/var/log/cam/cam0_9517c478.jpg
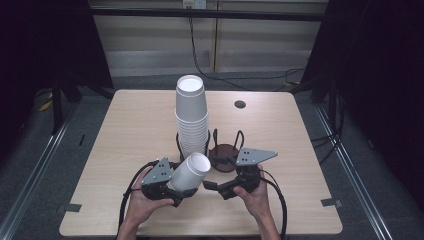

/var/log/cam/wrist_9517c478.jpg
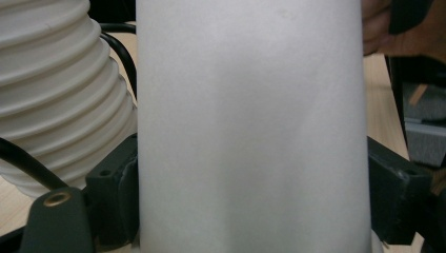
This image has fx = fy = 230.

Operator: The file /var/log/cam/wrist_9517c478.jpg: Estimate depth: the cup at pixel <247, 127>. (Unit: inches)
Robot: 2.1
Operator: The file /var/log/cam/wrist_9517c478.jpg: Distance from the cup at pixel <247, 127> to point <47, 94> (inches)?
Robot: 3.8
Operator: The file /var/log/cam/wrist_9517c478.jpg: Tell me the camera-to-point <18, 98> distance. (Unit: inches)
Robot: 3.8
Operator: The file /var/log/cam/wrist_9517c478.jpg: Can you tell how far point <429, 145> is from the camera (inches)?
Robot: 37.0
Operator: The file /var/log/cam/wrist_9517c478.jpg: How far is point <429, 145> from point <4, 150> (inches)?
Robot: 50.1
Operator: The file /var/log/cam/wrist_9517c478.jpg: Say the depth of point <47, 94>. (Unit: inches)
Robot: 4.0
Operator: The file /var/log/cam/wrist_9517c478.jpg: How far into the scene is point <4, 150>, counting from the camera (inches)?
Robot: 3.6
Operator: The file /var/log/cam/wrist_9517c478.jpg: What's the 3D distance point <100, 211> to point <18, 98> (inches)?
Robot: 2.8
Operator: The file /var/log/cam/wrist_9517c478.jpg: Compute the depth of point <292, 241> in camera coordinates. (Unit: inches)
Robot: 2.2
